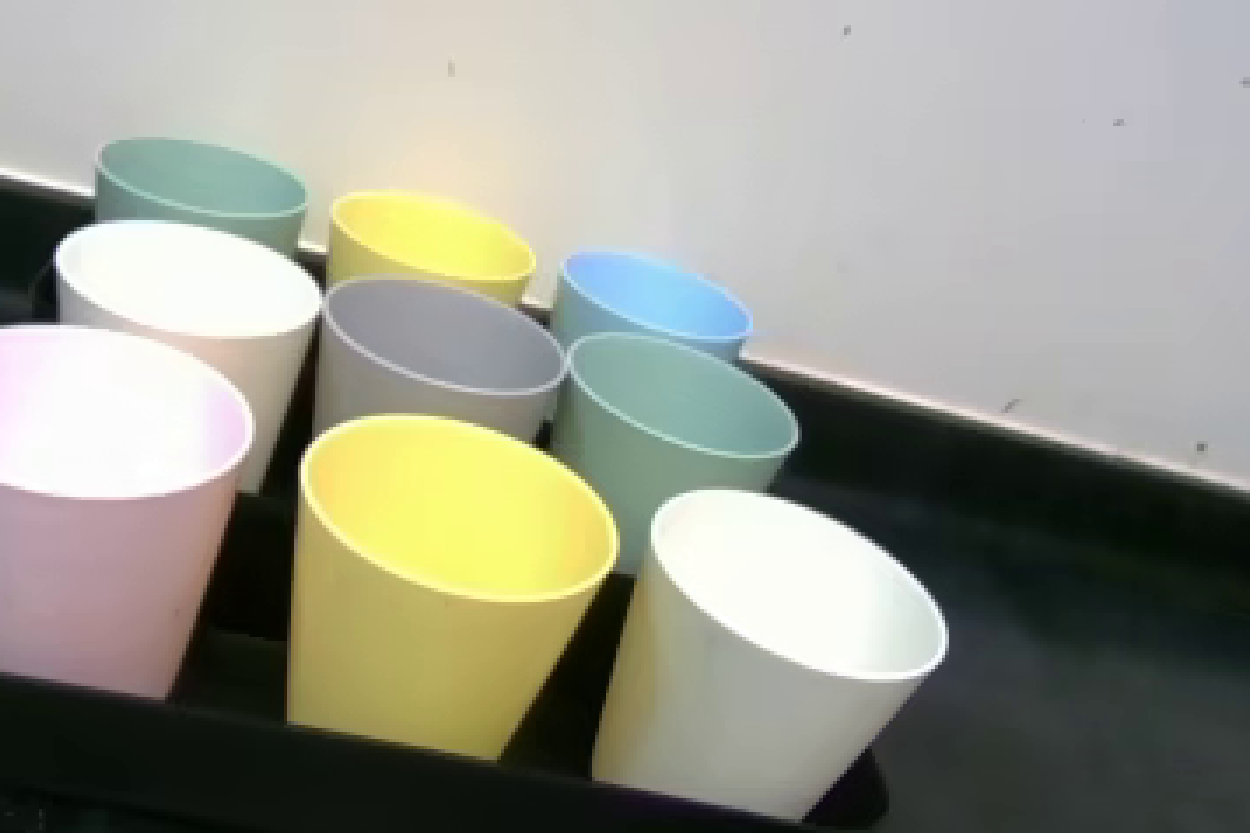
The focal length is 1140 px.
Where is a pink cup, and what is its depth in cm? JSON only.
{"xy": [75, 432], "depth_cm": 30.5}
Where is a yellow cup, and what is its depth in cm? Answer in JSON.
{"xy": [456, 533], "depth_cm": 32.9}
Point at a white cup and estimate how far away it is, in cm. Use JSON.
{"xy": [807, 670], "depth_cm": 27.2}
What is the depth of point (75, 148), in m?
0.553
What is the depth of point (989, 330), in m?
0.613
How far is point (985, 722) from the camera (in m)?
0.460
